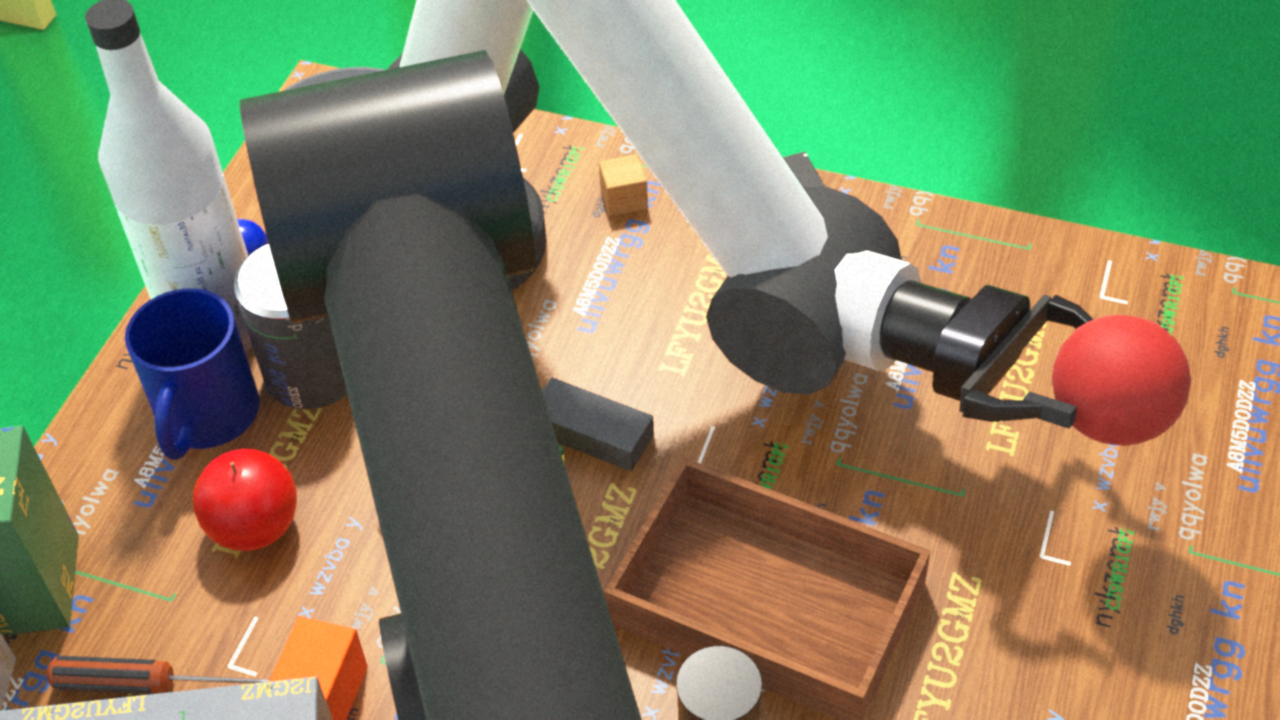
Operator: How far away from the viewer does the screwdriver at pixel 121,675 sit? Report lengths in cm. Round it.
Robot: 111
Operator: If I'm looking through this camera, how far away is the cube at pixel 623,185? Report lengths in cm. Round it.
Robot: 136
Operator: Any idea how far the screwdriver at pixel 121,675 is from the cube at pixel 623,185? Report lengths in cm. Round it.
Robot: 53
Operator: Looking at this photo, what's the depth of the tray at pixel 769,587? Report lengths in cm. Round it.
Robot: 115
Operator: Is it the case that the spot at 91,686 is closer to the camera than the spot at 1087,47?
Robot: yep
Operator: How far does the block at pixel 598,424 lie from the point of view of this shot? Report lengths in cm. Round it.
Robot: 122
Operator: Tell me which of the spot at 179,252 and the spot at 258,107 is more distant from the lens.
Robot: spot at 179,252
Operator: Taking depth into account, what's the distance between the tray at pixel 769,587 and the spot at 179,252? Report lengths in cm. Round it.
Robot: 47
